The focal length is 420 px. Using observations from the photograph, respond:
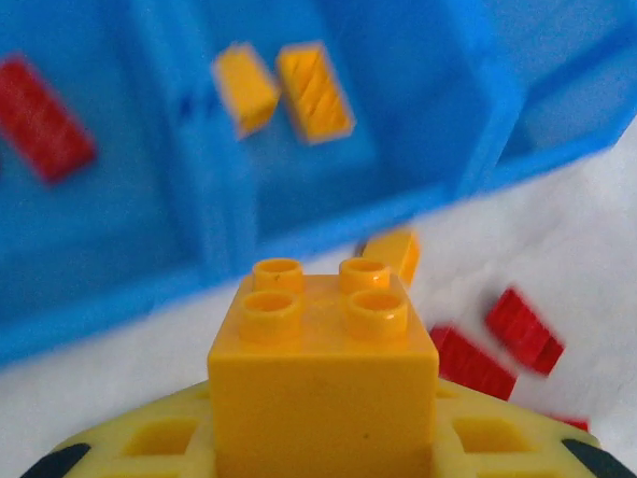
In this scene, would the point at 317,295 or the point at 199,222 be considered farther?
the point at 199,222

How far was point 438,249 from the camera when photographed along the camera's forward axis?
31.6 cm

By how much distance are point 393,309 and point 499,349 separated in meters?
0.29

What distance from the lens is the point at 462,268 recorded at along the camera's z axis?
319 millimetres

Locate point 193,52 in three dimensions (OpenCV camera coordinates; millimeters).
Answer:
(-49, -73, 163)

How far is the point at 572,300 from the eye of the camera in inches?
13.76

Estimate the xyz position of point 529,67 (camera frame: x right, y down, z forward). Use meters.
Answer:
(0.176, -0.143, 0.348)

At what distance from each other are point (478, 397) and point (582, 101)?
1.074 feet

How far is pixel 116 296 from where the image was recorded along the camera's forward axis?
0.612 feet

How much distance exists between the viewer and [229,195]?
163mm

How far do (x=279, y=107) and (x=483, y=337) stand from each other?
8.80 inches

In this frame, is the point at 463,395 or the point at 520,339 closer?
the point at 463,395

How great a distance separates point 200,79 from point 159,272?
0.12 m

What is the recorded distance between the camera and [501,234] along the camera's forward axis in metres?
0.34

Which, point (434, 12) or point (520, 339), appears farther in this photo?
point (520, 339)

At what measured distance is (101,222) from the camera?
0.791ft

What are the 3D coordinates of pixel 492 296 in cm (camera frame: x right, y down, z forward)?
(13.3, 4.4, 32.3)

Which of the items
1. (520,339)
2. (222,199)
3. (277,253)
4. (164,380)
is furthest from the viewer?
(520,339)

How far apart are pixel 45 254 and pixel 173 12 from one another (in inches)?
5.85

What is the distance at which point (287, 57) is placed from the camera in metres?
0.28

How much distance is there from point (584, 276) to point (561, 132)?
12.4 cm

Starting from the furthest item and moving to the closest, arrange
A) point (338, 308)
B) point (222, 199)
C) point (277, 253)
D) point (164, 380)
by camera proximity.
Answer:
point (164, 380), point (277, 253), point (222, 199), point (338, 308)

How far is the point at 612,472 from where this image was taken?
0.06 m
